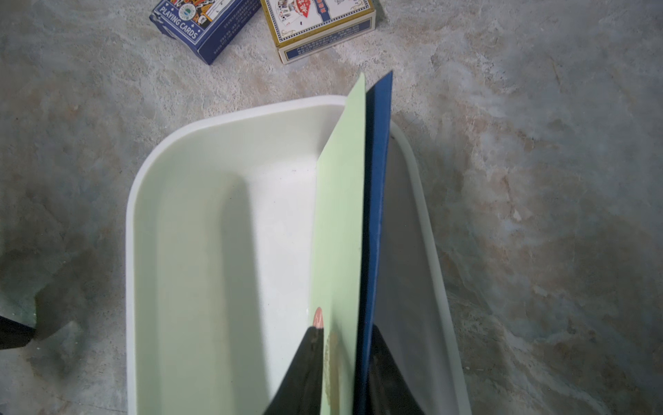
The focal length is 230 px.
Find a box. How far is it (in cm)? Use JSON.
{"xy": [309, 25], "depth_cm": 19.4}
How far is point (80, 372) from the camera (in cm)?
18.6
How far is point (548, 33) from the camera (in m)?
0.19
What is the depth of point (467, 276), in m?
0.17
